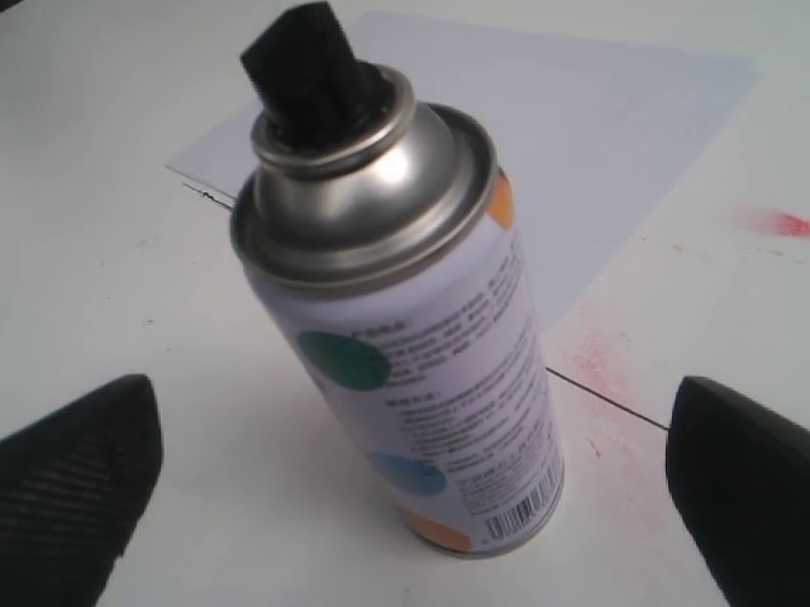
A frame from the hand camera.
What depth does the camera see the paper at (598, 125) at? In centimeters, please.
34.1cm

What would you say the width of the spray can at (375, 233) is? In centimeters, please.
5.5cm

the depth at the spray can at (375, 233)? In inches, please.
4.5in

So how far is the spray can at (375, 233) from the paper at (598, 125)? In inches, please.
10.4in

